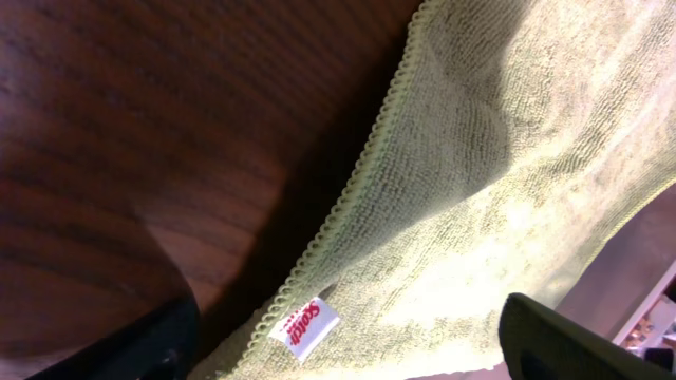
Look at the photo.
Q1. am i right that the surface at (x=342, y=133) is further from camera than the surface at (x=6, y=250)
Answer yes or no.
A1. Yes

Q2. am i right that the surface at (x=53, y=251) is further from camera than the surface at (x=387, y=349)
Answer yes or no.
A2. No

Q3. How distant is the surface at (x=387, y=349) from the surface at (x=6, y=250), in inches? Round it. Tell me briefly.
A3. Roughly 6 inches.

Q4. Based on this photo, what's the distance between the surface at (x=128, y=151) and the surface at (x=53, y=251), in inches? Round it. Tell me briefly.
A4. I get 1 inch.

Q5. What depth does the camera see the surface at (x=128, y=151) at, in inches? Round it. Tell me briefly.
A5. The surface at (x=128, y=151) sits about 3 inches away.

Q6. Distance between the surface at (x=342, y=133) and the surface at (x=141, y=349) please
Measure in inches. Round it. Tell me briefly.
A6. It's about 3 inches.

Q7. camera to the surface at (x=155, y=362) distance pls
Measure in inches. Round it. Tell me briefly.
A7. I'd estimate 3 inches.

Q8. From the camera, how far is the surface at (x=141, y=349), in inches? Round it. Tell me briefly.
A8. It's 3 inches away.

